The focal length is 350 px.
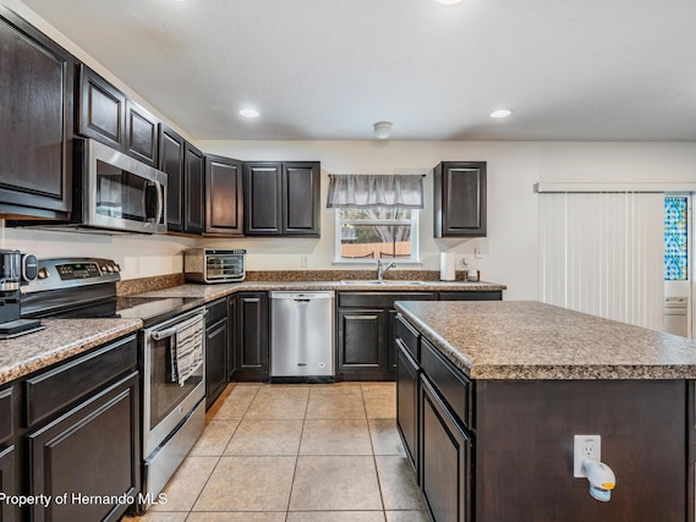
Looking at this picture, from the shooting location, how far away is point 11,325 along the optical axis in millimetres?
1209

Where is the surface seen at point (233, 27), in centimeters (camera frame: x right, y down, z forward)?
(-64, -130, 195)

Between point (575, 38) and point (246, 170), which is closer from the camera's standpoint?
point (575, 38)

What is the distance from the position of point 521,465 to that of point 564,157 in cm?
394

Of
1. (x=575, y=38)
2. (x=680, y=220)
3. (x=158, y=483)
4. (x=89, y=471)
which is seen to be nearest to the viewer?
(x=89, y=471)

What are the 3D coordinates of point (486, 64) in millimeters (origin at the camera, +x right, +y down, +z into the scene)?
(914, -1308, 2366)

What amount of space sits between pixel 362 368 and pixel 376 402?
0.48 m

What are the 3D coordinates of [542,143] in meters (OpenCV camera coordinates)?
(2.16, -1.31, 3.98)

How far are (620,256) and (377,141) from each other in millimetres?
2946

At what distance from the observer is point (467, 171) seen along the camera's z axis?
3.59 metres

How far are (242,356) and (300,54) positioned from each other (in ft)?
8.23

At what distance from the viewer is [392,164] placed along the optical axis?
155 inches

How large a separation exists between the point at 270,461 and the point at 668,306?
14.9 feet

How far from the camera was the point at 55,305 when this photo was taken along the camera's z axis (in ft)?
5.54

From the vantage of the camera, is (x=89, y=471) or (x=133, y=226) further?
(x=133, y=226)

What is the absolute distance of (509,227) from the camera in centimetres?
400

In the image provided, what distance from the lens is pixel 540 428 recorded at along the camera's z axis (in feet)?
3.24

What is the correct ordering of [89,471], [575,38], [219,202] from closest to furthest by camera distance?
[89,471] < [575,38] < [219,202]

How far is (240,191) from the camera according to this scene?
353 cm

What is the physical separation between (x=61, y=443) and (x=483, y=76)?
3027 mm

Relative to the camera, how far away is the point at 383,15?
1861 mm

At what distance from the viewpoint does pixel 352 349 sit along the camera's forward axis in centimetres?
332
